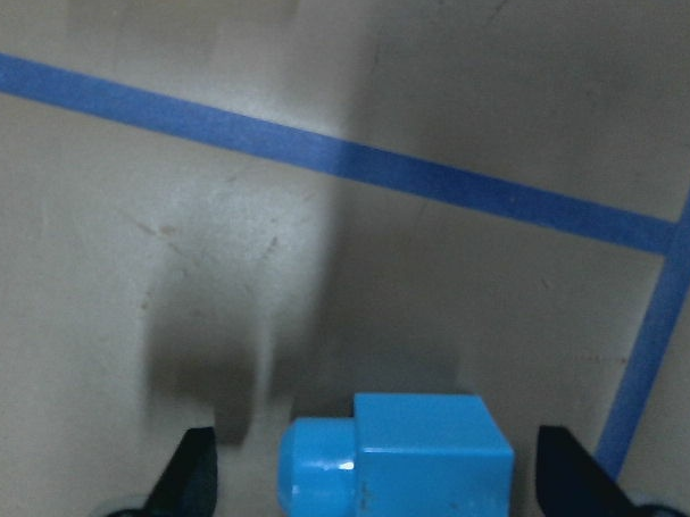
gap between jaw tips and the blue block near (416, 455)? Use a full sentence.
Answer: The distance from the fingertips to the blue block near (416, 455) is 34 mm.
